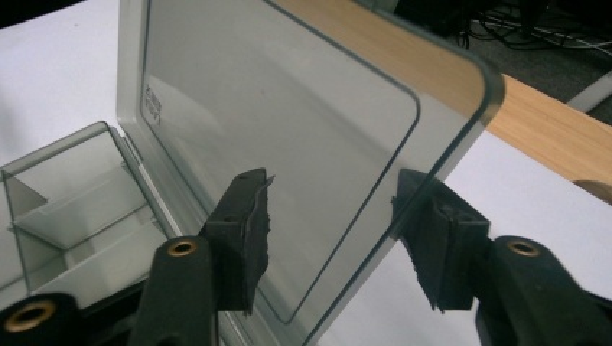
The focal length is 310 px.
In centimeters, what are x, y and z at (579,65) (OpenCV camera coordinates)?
(117.9, -46.2, 134.2)

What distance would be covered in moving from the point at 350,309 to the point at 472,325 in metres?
0.065

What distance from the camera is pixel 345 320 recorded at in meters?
0.172

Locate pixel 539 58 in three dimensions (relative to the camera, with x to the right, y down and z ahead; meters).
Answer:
(1.038, -0.509, 1.384)

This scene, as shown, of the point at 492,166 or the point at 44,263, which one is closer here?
the point at 44,263

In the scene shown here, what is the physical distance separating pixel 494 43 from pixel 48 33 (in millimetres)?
1671

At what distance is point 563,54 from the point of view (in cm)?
139.3

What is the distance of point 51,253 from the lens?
0.610ft

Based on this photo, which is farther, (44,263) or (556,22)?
(556,22)

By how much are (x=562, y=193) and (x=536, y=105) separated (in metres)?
0.112

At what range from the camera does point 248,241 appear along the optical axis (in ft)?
0.236

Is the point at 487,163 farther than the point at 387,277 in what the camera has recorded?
Yes

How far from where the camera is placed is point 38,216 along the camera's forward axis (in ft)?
0.572

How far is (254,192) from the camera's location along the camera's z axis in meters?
0.083

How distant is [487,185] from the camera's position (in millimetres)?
214

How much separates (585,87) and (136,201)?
1.671 metres

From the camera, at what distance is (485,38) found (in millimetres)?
1485
